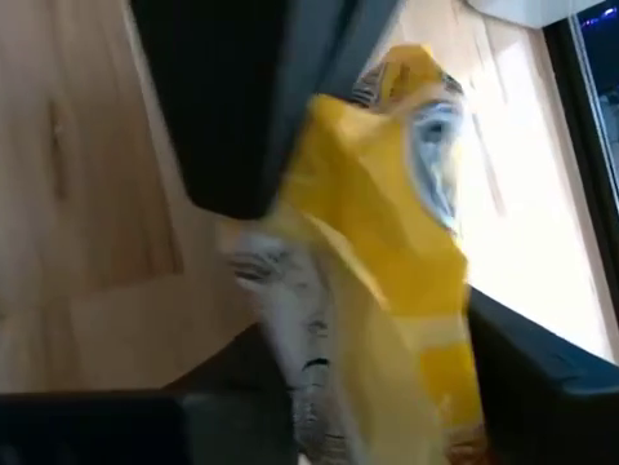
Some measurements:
Query: Where along the depth axis is point (8,319), counting from the camera?
Result: 0.100 meters.
Query: Let me know how far beyond point (370,277) point (593,128) sits along the viewing direction.
Result: 0.240 meters.
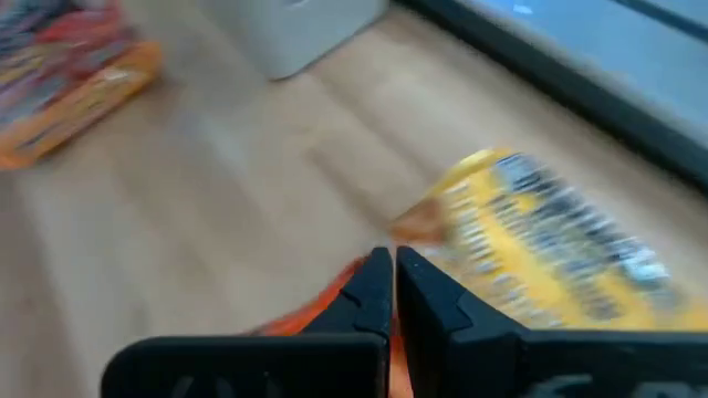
Query: Where along the depth axis is point (142,290), counting from the camera?
Result: 0.217 meters.
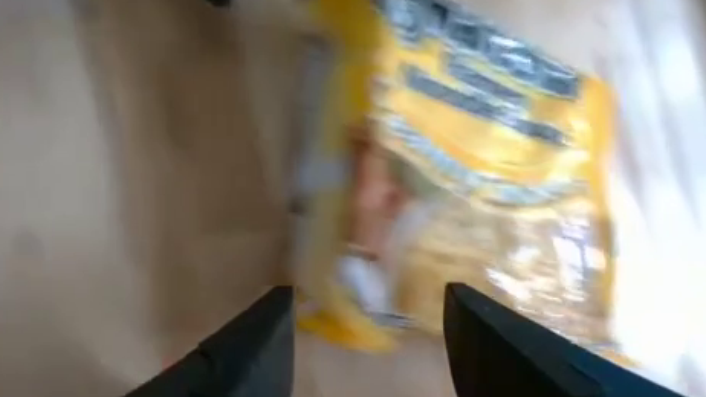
Query: Where along the depth axis is point (64,322), counting from the camera?
Result: 0.115 meters.
